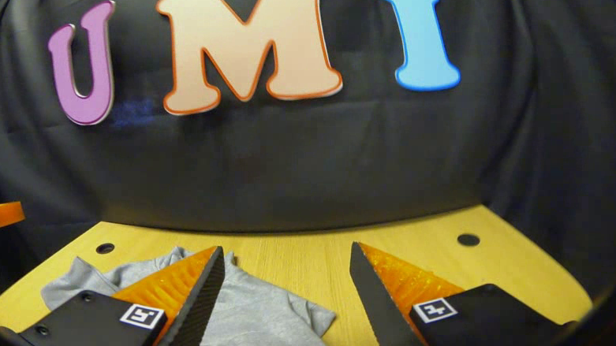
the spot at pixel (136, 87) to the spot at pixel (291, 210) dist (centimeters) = 45.3
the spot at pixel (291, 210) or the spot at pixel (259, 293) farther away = spot at pixel (291, 210)
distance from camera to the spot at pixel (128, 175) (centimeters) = 48.2
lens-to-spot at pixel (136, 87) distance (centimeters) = 40.8
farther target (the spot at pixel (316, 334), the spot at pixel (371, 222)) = spot at pixel (371, 222)
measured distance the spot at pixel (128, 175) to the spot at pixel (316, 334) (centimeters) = 53.1
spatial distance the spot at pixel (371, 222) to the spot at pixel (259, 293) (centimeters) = 32.7
